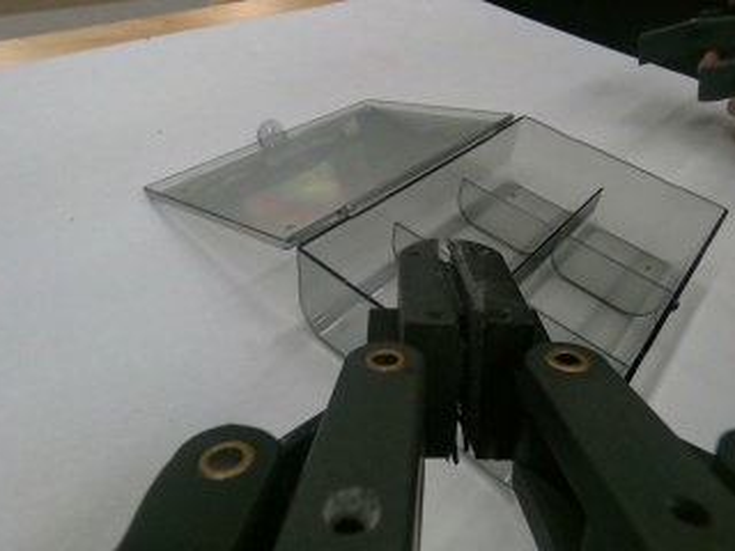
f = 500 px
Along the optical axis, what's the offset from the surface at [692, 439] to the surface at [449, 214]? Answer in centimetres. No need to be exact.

It's 9 centimetres deeper.

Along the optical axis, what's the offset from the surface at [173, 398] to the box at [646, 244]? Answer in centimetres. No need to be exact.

It's 9 centimetres deeper.

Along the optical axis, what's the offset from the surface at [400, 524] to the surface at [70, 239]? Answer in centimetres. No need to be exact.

It's 20 centimetres deeper.

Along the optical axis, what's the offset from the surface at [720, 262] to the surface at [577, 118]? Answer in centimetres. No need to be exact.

It's 12 centimetres deeper.

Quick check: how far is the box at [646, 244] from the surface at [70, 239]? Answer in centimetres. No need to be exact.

Straight line: 31 centimetres.

